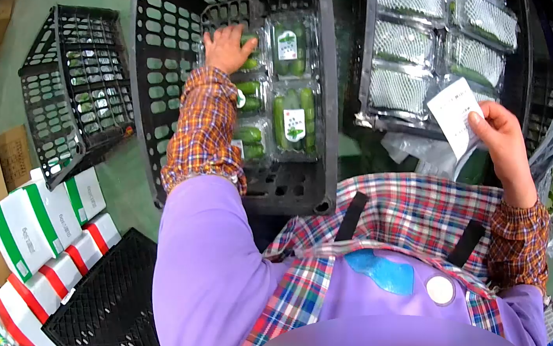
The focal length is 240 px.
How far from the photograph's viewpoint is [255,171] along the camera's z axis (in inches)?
21.87

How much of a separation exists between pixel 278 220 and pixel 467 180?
1.785 feet

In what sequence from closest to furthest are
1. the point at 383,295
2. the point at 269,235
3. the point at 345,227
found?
the point at 383,295 → the point at 269,235 → the point at 345,227

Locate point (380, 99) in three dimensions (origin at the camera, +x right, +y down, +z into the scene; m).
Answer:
(0.213, -0.156, 0.452)

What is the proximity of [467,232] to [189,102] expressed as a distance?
48.9 centimetres

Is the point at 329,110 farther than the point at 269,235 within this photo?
No

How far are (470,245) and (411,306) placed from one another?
8.26 inches

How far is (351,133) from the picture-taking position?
0.57 meters

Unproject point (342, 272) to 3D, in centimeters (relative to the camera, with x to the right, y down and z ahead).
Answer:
(6.2, 9.4, 20.7)

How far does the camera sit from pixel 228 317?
0.433ft

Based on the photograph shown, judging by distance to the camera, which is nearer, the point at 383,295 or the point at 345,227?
the point at 383,295

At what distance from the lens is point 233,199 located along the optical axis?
25.5cm

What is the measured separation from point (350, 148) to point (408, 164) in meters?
0.17

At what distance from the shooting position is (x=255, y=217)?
1.247 feet

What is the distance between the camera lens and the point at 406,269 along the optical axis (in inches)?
8.07

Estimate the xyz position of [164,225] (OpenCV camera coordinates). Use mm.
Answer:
(-111, 50, 214)

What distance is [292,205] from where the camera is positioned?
386mm

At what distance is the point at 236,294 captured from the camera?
0.14 m

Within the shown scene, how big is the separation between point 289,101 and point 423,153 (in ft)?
1.03

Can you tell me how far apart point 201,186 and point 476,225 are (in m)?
0.40

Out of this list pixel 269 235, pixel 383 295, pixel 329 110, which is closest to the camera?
pixel 383 295

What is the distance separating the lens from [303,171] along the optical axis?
0.50m
